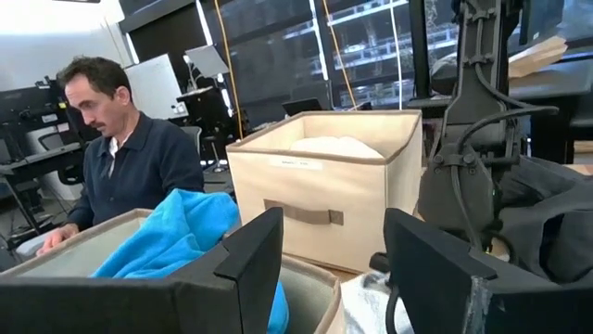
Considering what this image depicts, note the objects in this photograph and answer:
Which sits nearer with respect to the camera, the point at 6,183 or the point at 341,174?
the point at 341,174

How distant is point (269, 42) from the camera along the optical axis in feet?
11.154

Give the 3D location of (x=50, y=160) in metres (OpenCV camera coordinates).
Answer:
(-2.177, -0.079, 2.595)

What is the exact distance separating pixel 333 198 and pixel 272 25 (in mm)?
3326

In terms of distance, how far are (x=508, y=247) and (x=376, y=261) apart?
20.4 cm

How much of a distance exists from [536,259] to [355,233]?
0.765 feet

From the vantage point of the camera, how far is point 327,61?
3.261 metres

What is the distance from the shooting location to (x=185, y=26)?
349.0 cm

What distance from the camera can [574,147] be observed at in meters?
0.841

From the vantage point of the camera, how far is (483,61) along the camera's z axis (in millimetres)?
333

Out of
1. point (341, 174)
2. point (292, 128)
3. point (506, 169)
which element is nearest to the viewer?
point (506, 169)

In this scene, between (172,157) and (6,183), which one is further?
(6,183)

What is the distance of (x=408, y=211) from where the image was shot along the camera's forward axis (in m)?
0.576

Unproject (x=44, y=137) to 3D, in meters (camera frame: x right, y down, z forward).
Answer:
(-2.257, -0.285, 2.622)

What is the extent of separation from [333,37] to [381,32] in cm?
49.6

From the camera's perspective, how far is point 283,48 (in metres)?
3.372

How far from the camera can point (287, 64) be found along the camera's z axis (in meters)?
3.402

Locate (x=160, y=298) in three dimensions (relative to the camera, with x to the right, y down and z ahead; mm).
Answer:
(-16, 15, 35)

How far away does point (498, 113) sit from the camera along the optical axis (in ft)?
1.027

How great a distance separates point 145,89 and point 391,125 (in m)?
3.636

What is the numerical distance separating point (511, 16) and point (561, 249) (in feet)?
0.990

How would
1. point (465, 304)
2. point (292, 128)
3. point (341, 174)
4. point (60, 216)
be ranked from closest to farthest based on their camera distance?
point (465, 304) < point (341, 174) < point (292, 128) < point (60, 216)

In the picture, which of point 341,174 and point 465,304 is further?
point 341,174
